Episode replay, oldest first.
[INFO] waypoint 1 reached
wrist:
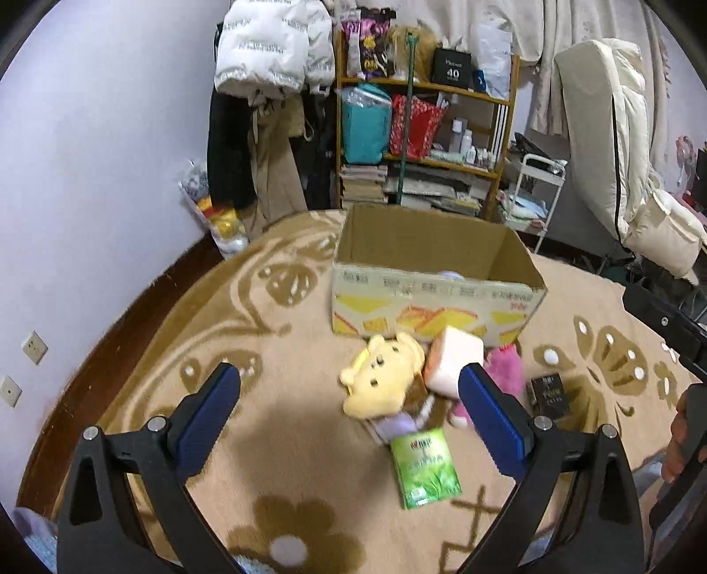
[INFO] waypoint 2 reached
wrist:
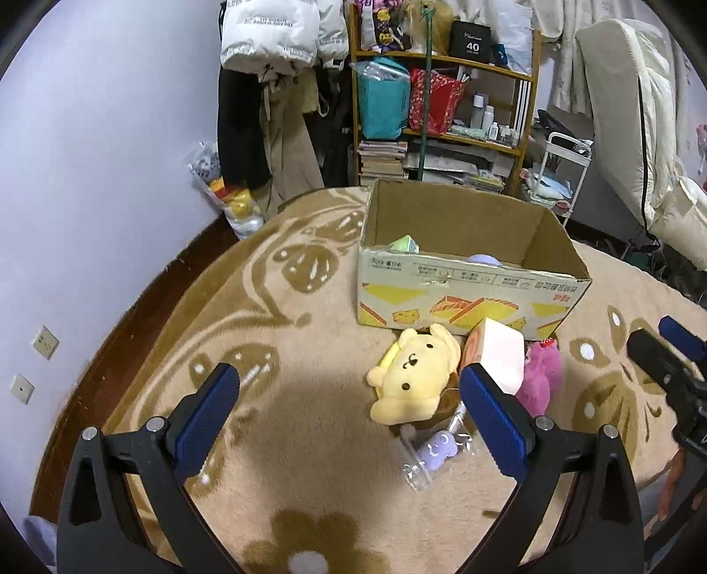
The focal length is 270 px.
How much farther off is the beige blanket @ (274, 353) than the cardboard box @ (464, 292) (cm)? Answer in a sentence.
How much farther the beige blanket @ (274, 353) is than the cardboard box @ (464, 292) from the camera: 5.7 centimetres.

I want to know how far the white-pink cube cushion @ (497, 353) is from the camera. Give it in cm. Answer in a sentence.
The estimated depth of the white-pink cube cushion @ (497, 353) from the camera is 21.6 centimetres.

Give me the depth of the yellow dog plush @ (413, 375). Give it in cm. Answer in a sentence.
From the viewpoint of this photo, the yellow dog plush @ (413, 375) is 21.9 centimetres away.

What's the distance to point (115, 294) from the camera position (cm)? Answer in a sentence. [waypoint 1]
Point (115, 294) sits 75.9 centimetres from the camera.

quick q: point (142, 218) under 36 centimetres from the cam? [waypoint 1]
no

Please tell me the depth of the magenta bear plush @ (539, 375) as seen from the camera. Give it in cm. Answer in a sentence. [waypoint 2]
The camera sees the magenta bear plush @ (539, 375) at a depth of 21.1 centimetres.

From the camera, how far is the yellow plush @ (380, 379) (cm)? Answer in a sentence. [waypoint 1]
The photo places the yellow plush @ (380, 379) at a depth of 25.0 centimetres.

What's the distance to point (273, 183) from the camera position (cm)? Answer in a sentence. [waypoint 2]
The distance between the lens and point (273, 183) is 102.1 centimetres.

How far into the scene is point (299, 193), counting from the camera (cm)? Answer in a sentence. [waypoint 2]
Point (299, 193) sits 109.6 centimetres from the camera.

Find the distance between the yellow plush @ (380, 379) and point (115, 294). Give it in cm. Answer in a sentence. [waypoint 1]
Going straight from the yellow plush @ (380, 379) to point (115, 294) covers 106.0 centimetres.

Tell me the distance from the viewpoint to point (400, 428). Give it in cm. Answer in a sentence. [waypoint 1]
In camera coordinates, point (400, 428) has a depth of 23.6 centimetres.

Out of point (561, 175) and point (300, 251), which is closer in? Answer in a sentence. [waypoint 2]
In the depth comparison of point (561, 175) and point (300, 251), the closer one is point (300, 251).

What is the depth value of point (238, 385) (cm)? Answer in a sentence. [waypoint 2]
From where the picture was taken, point (238, 385) is about 10.4 centimetres away.

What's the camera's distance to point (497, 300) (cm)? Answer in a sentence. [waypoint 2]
The scene depth at point (497, 300) is 23.5 centimetres.

